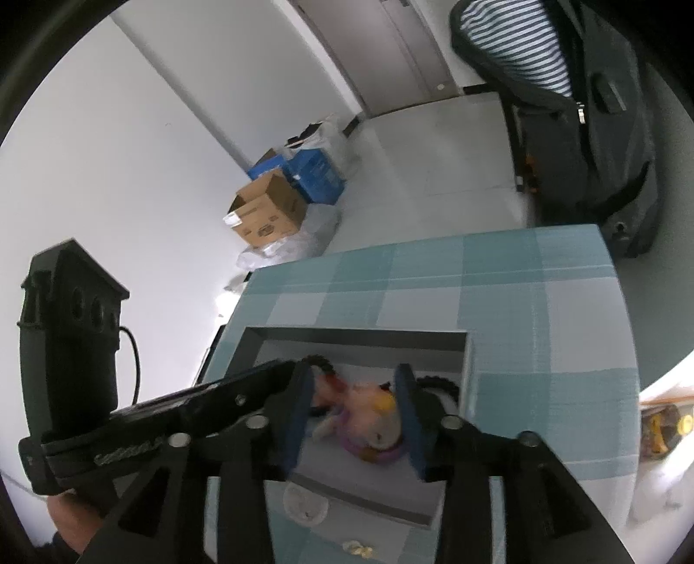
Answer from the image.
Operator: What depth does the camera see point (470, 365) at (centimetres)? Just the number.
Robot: 11.8
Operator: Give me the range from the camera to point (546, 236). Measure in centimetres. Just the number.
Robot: 18.9
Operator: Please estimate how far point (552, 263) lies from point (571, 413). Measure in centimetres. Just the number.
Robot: 12.0
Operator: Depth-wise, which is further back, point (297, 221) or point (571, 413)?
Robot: point (297, 221)
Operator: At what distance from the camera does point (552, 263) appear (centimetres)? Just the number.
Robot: 17.4
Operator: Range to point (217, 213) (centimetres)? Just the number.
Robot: 100.5
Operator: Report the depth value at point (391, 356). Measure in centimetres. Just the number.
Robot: 17.5
